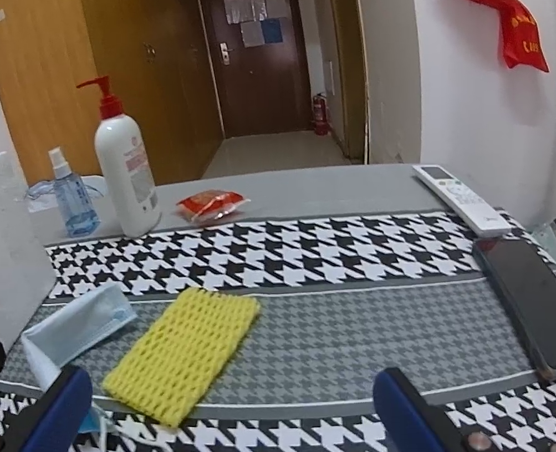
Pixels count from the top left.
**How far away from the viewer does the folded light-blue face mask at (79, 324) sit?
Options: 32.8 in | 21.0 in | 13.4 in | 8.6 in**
8.6 in

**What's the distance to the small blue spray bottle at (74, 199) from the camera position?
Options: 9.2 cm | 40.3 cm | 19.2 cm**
40.3 cm

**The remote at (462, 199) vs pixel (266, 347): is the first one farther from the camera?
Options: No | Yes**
Yes

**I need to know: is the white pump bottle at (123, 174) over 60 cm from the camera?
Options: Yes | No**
No

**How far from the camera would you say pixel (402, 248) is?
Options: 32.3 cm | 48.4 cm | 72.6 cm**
32.3 cm

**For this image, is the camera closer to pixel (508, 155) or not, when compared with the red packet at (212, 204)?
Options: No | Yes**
No

